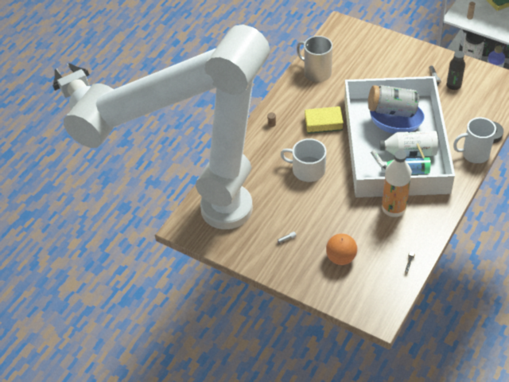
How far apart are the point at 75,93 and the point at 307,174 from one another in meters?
0.679

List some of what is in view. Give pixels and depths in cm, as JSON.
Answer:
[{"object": "mug", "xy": [307, 159], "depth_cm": 264.7}]

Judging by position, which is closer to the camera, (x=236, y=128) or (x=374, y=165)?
(x=236, y=128)

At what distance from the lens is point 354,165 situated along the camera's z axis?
2.556 meters

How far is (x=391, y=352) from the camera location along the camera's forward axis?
3.149m

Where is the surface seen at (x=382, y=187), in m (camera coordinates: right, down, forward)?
(0.345, -0.010, 2.528)

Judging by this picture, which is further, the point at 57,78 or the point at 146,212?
the point at 146,212

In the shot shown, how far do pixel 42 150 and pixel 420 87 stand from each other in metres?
1.699

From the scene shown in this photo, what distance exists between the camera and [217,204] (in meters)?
2.444

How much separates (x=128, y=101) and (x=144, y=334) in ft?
4.171

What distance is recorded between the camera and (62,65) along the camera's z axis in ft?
13.502

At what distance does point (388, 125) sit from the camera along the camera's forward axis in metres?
2.696

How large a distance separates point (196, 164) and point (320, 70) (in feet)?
3.393

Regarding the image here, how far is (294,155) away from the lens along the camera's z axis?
2.563 m

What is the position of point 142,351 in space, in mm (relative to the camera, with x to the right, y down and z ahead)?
(-378, 542, 3189)

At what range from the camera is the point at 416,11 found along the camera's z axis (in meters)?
4.258

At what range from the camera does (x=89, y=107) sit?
2203mm

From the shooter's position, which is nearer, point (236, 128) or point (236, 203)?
point (236, 128)
